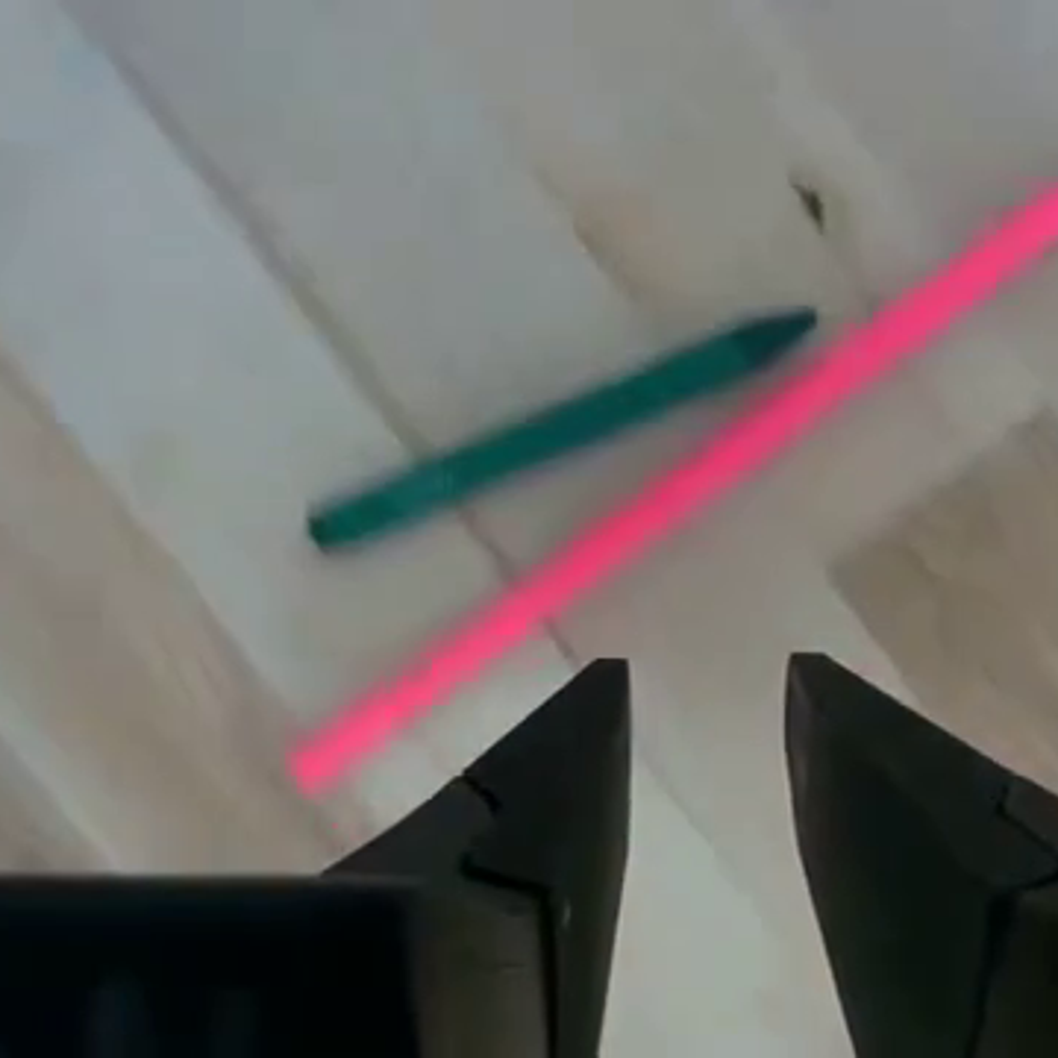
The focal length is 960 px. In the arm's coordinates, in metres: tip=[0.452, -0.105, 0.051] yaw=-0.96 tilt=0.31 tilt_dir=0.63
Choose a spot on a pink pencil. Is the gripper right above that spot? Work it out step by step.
Pink pencil: pixel (706, 468)
Going straight down, the gripper lands at: (690, 637)
Offset right in the image ≈ 0.002 m
Offset up in the image ≈ 0.029 m
Image right, in the arm's axes = (cos(yaw), sin(yaw)) = (cos(-0.96), sin(-0.96)) = (0.574, -0.819)
Image up, in the arm's axes = (-sin(yaw), cos(yaw)) = (0.819, 0.574)
Move = offset right × image right + offset up × image up = 0.002 × (0.574, -0.819) + 0.029 × (0.819, 0.574) = (0.025, 0.015) m
New position = tip + move = (0.452, -0.105) + (0.025, 0.015) = (0.477, -0.090) m
Length of the move = √(0.025² + 0.015²) = 0.029 m
Lined up (within 0.02 m)? 0.029 ≥ 0.02, so no
